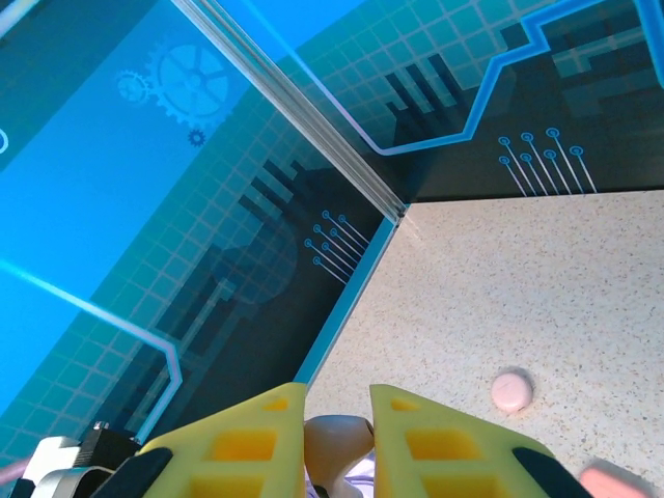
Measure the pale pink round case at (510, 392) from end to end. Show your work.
Actual span ≈ 4.8 cm
Opposite edges: (497, 406), (524, 379)
Span in pixels = √((524 − 497)² + (406 − 379)²) = 38 px
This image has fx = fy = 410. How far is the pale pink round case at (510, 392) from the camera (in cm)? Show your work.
Depth = focal length × actual span ÷ span in pixels = 410 × 4.8 ÷ 38 = 51.8 cm
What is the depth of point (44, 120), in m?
0.58
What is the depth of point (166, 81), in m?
0.67
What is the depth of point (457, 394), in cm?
56.6
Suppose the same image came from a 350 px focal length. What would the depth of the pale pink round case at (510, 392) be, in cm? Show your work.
Depth = focal length × actual span ÷ span in pixels = 350 × 4.8 ÷ 38 = 44.2 cm
